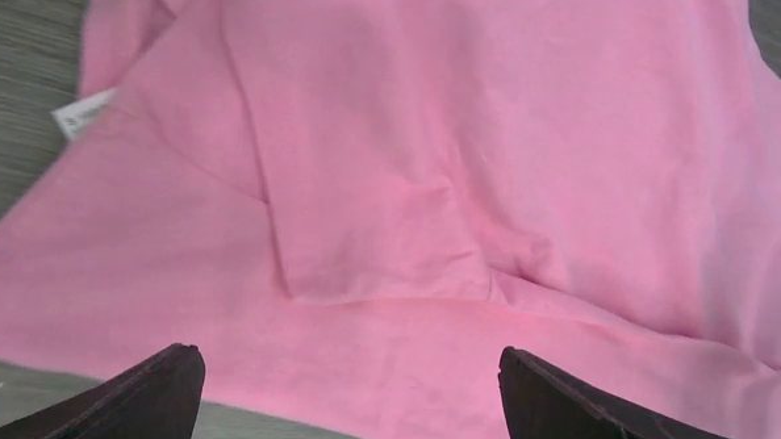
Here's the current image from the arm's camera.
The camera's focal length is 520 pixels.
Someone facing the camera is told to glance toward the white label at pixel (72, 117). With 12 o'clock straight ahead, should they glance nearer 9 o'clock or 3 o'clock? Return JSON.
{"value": "3 o'clock"}

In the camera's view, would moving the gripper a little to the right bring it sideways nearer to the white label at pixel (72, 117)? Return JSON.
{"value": "no"}

